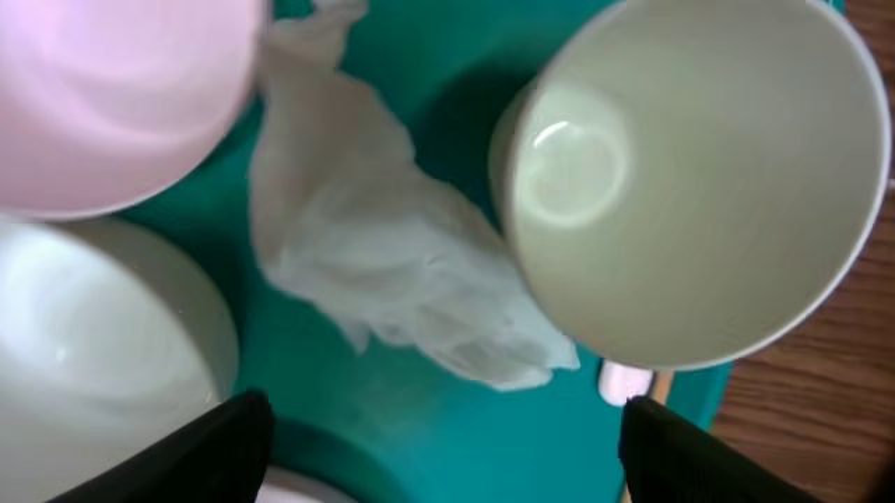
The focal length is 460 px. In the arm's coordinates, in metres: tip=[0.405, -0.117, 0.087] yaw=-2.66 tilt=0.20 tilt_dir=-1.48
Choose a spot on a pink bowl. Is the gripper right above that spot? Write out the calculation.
Pink bowl: at (126, 71)
Going straight down, the gripper lands at: (432, 304)
Offset right in the picture ~ -0.099 m
Offset up in the picture ~ 0.076 m
Picture right, in the arm's axes = (cos(yaw), sin(yaw)) = (cos(-2.66), sin(-2.66)) = (-0.886, -0.463)
Picture up, in the arm's axes = (-sin(yaw), cos(yaw)) = (0.463, -0.886)
Move = offset right * picture right + offset up * picture up = -0.099 * (-0.886, -0.463) + 0.076 * (0.463, -0.886) = (0.123, -0.021) m
New position = tip + move = (0.405, -0.117) + (0.123, -0.021) = (0.528, -0.138) m
Distance to move = sqrt(0.123**2 + (-0.021)**2) = 0.125 m
Lined up (within 0.02 m)? 0.125 >= 0.02, so no
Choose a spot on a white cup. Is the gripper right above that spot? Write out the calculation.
White cup: at (691, 147)
Going straight down, the gripper lands at: (432, 304)
Offset right in the picture ~ 0.077 m
Offset up in the picture ~ 0.054 m
Picture right, in the arm's axes = (cos(yaw), sin(yaw)) = (cos(-2.66), sin(-2.66)) = (-0.886, -0.463)
Picture up, in the arm's axes = (-sin(yaw), cos(yaw)) = (0.463, -0.886)
Move = offset right * picture right + offset up * picture up = 0.077 * (-0.886, -0.463) + 0.054 * (0.463, -0.886) = (-0.043, -0.083) m
New position = tip + move = (0.405, -0.117) + (-0.043, -0.083) = (0.362, -0.200) m
Distance to move = sqrt((-0.043)**2 + (-0.083)**2) = 0.093 m
Lined up (within 0.02 m)? 0.093 >= 0.02, so no
